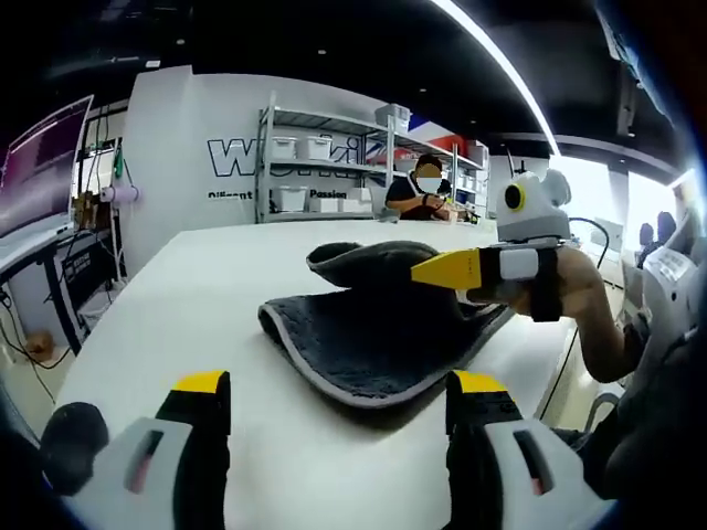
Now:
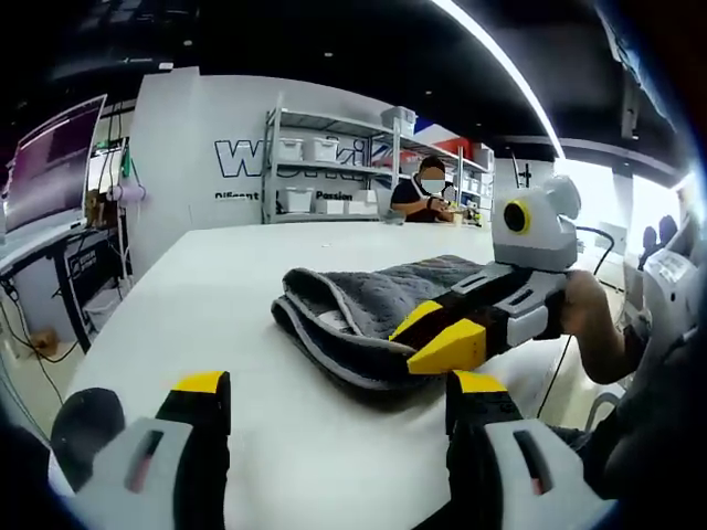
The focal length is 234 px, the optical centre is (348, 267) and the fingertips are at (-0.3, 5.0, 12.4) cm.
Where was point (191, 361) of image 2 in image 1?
[180, 367]
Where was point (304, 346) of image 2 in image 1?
[290, 357]
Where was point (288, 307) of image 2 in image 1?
[274, 313]
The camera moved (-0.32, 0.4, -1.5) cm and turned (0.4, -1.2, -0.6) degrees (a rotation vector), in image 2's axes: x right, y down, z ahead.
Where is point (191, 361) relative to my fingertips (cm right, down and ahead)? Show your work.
Same point in image 1: (180, 367)
Lens distortion: too large to triangulate
Depth ≈ 17.0 cm
Right of the camera ≈ -14.8 cm
Down from the camera ≈ 8.9 cm
Offset = (right, down, depth) - fingertips = (-14.8, 8.9, 17.0) - (-0.3, 5.0, 12.4) = (-14.5, 3.9, 4.6) cm
Would the fingertips close on that exact spot? no
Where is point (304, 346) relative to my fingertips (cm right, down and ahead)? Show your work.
Same point in image 1: (290, 357)
Lens distortion: small
With the camera's turn undone = (290, 357) rotated by (-0.4, 1.2, 0.6) degrees = (294, 358)
Shift in y = 358 - 346 = 12 px
Pixels from centre = 358 - 267 = 91 px
Depth = (focal length * move down - pixels from centre * move ahead) / shift = (234 * 0.4 - 91 * (-1.5)) / 12 = (93.6 - (-136.5)) / 12 = 230.1 / 12 = 19.2 cm
Right of the camera ≈ -3.9 cm
Down from the camera ≈ 6.8 cm
Offset = (right, down, depth) - fingertips = (-3.9, 6.8, 19.2) - (-0.3, 5.0, 12.4) = (-3.6, 1.8, 6.8) cm
Would the fingertips close on that exact spot? no
